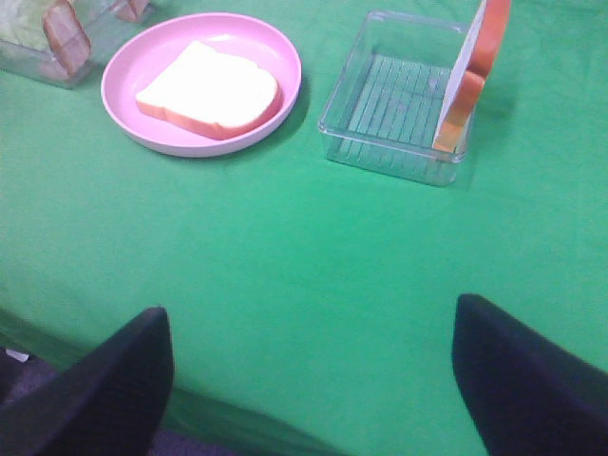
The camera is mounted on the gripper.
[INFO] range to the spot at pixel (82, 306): 379 mm.
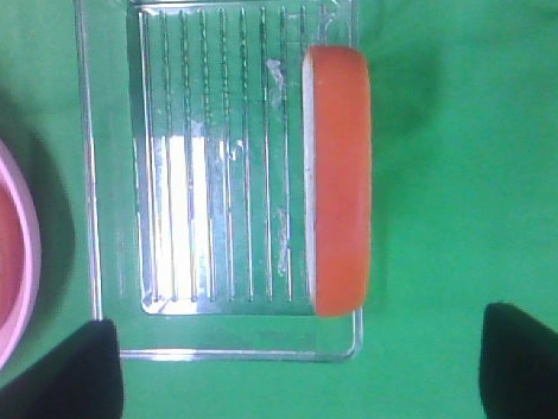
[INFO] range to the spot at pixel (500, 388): 111 mm.
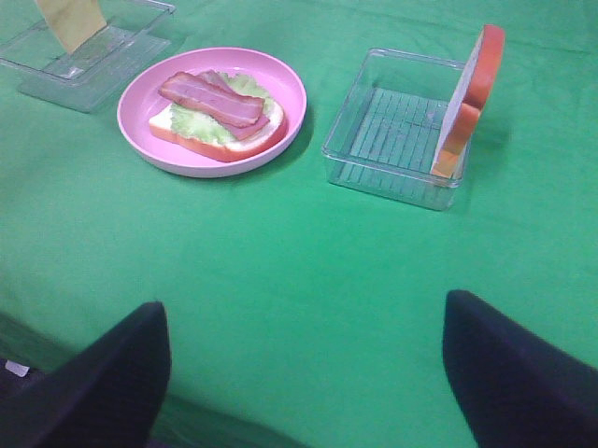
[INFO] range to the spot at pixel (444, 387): 345 mm.
